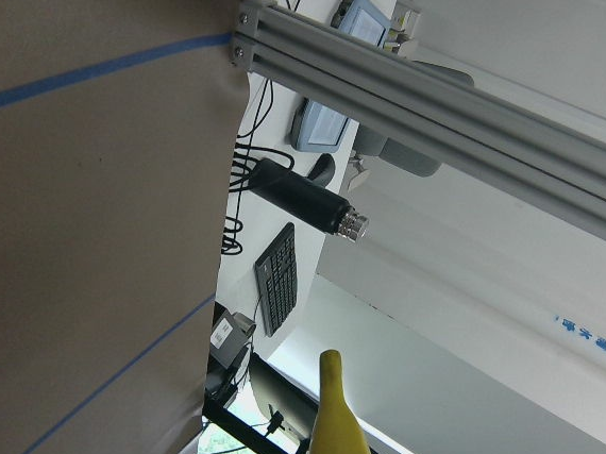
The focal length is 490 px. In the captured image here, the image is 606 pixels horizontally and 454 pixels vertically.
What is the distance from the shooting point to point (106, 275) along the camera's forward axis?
19.97 inches

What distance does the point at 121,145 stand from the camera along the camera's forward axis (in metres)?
0.43

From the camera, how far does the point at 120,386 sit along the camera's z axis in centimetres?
64.5

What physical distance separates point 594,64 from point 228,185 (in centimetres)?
198.6

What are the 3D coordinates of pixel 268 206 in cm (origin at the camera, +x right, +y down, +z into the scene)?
(-7.3, -4.3, 104.5)

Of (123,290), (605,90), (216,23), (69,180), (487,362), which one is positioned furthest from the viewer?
(487,362)

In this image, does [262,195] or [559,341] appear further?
[559,341]

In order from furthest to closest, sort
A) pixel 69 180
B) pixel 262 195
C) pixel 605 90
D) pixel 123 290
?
1. pixel 605 90
2. pixel 262 195
3. pixel 123 290
4. pixel 69 180

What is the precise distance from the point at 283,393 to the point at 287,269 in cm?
38.7

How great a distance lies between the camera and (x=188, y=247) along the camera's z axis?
2.039 ft

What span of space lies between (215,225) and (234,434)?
2.211ft

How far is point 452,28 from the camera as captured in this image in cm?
225.1

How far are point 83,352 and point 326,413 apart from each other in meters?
0.40

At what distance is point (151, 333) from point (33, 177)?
32.8 centimetres

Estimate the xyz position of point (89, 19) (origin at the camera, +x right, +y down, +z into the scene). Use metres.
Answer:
(-0.151, -0.147, 0.347)

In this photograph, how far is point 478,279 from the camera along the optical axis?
8.429ft

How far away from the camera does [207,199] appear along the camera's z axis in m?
0.60

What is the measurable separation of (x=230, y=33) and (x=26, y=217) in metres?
0.25

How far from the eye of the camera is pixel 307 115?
0.93 meters

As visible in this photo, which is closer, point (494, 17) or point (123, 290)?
point (123, 290)

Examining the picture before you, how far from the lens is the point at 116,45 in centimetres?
37.7

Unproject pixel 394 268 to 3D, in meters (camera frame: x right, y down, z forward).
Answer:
(0.473, 0.214, 2.546)
